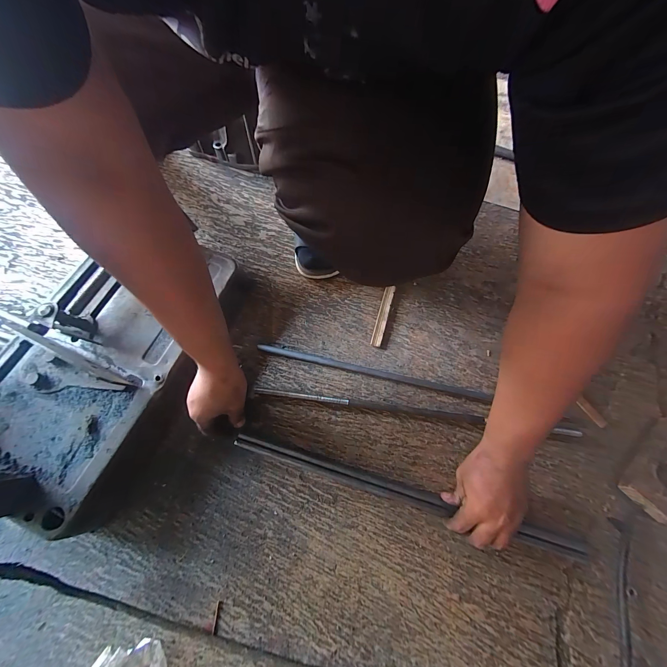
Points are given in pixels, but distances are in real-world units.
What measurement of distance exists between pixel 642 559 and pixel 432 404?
0.337 metres

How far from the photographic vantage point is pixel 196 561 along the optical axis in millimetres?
388

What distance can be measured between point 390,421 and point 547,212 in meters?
0.343

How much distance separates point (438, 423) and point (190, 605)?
424mm

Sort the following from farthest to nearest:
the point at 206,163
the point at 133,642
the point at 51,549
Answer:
the point at 206,163 → the point at 51,549 → the point at 133,642

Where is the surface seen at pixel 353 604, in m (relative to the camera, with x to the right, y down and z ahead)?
(0.026, 0.358, 0.370)

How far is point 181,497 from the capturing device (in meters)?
0.417

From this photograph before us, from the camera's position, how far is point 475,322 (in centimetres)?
50.7

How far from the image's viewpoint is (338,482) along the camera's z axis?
0.418 meters

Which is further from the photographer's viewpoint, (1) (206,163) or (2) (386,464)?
(1) (206,163)

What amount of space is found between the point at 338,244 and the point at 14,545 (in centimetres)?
61.0

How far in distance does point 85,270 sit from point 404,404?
0.578 meters

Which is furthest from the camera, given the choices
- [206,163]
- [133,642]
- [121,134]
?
[206,163]

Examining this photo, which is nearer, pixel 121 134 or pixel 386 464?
pixel 121 134

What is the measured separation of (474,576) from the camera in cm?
37.5

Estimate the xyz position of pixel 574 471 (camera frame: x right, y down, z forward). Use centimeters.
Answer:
(36.2, 20.6, 42.0)

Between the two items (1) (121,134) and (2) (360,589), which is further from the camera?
(2) (360,589)

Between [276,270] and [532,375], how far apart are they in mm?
447

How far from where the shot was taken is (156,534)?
40.0 cm

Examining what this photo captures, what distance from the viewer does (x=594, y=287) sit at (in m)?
0.213

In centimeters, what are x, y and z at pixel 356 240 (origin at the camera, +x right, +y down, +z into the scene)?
(2.0, -7.9, 23.6)

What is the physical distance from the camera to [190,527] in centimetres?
40.5

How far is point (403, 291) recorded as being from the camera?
0.535 m
